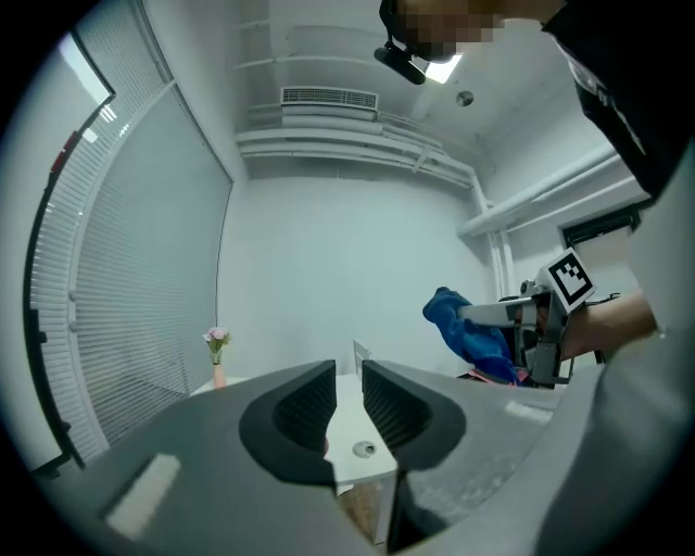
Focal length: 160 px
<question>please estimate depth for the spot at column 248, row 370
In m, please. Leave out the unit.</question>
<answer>1.21</answer>
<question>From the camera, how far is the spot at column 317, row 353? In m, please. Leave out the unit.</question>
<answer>1.38</answer>
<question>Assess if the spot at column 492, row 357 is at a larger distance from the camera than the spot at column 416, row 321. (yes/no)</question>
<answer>no</answer>
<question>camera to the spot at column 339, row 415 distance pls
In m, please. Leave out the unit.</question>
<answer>0.49</answer>
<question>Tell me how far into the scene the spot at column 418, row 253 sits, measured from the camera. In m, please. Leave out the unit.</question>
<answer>1.77</answer>
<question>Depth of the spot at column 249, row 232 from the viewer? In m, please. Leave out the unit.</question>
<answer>1.46</answer>
